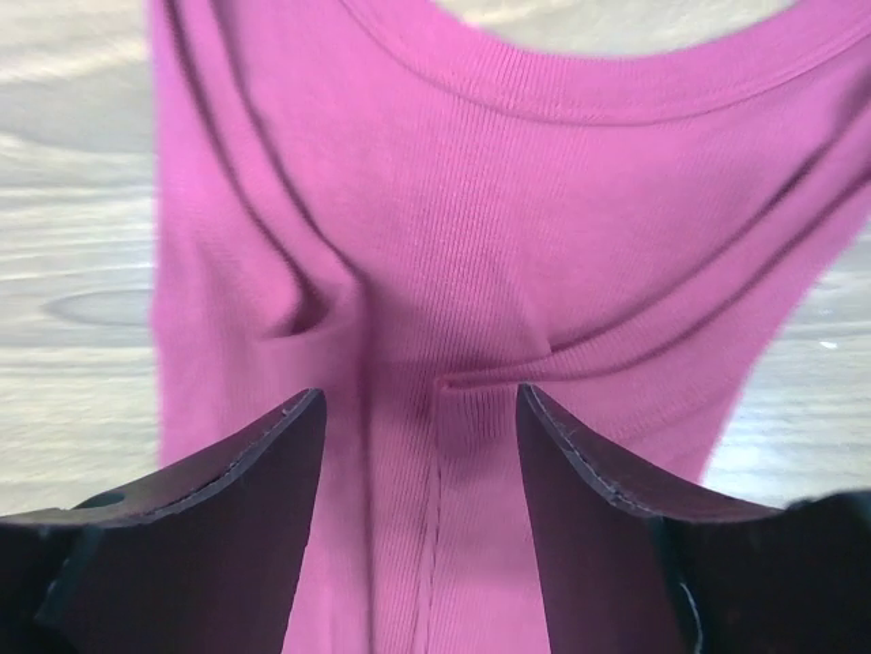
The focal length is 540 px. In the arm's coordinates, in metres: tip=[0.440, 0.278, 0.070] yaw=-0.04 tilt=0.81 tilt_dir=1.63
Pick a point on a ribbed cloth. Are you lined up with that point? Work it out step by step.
Ribbed cloth: at (422, 214)
Spot straight below the gripper: (433, 381)
Offset right in the image ≈ -0.002 m
Offset up in the image ≈ 0.056 m
Image right, in the arm's axes = (cos(yaw), sin(yaw)) = (cos(-0.04), sin(-0.04)) = (0.999, -0.040)
Image up, in the arm's axes = (-sin(yaw), cos(yaw)) = (0.040, 0.999)
Move = offset right · image right + offset up · image up = -0.002 · (0.999, -0.040) + 0.056 · (0.040, 0.999) = (0.000, 0.056) m
Target = tip + move = (0.440, 0.278) + (0.000, 0.056) = (0.440, 0.334) m
Length of the move = √(0.000² + 0.056²) = 0.056 m
Lined up (within 0.02 m)? 0.056 ≥ 0.02, so no
